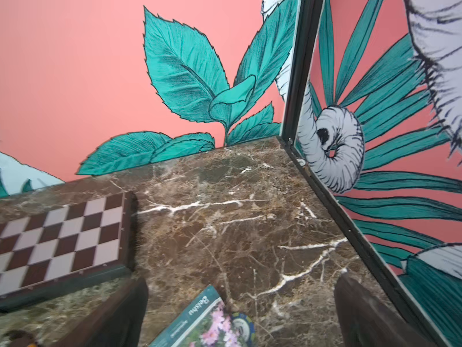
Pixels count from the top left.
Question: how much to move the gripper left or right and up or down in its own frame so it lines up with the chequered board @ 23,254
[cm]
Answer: Left 33.1 cm / down 14.3 cm

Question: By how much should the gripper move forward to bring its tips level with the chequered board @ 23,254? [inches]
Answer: About 6.0 in

